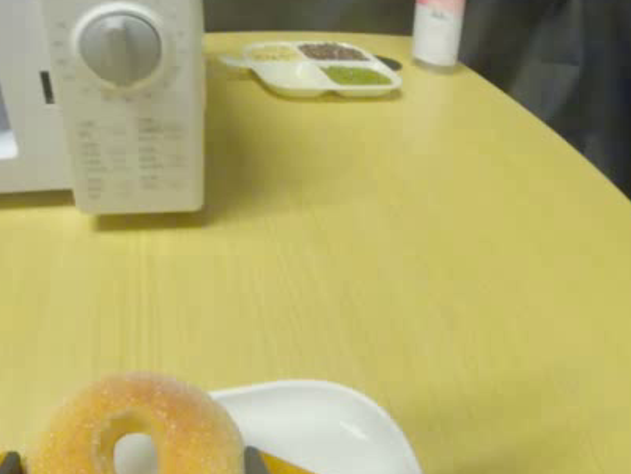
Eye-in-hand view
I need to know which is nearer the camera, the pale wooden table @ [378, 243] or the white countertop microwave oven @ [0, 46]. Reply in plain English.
Going with the white countertop microwave oven.
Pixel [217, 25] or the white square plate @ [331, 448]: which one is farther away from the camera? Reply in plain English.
Pixel [217, 25] is more distant.
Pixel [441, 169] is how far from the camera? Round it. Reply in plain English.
43 centimeters from the camera.
